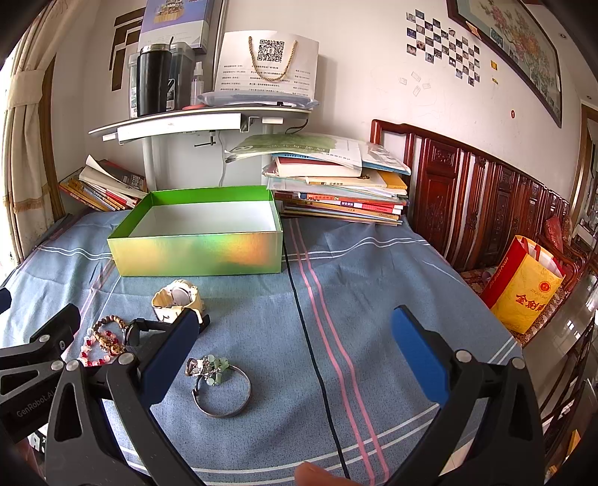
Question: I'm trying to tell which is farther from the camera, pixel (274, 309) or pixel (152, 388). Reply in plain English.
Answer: It's pixel (274, 309).

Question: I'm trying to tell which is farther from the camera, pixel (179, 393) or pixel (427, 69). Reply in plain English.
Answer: It's pixel (427, 69).

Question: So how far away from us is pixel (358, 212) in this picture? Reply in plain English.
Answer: About 50.6 centimetres.

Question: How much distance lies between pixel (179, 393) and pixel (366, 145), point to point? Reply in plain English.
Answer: I get 58.2 centimetres.

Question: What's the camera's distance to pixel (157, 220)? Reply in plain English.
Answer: Roughly 44.5 centimetres.

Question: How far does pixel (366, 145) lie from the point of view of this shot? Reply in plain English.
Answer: I'd estimate 50.2 centimetres.

